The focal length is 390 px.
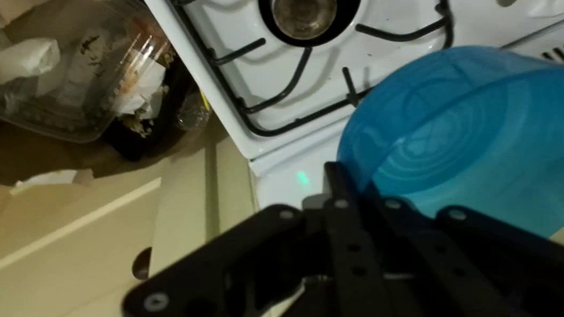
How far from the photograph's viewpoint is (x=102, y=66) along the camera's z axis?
537 millimetres

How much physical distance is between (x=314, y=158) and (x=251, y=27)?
0.151 metres

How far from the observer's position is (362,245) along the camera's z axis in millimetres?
99

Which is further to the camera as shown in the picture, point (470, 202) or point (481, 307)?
point (470, 202)

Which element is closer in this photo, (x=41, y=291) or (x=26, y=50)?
(x=26, y=50)

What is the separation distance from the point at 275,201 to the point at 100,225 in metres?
0.681

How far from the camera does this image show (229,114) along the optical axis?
1.307 ft

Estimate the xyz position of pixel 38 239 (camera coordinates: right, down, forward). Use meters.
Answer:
(-0.641, 0.211, 1.015)

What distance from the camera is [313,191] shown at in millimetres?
402

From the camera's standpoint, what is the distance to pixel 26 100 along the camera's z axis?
0.511 m

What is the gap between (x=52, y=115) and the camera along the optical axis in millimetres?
540

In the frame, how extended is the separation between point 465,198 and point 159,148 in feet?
1.496

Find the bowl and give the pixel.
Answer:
(439, 141)

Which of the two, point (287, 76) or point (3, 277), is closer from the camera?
point (287, 76)

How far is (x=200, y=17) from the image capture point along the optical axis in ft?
1.158

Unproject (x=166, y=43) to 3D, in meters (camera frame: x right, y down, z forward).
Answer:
(-0.163, -0.162, 0.542)

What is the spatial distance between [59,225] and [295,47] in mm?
907

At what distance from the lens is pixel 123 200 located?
961 mm
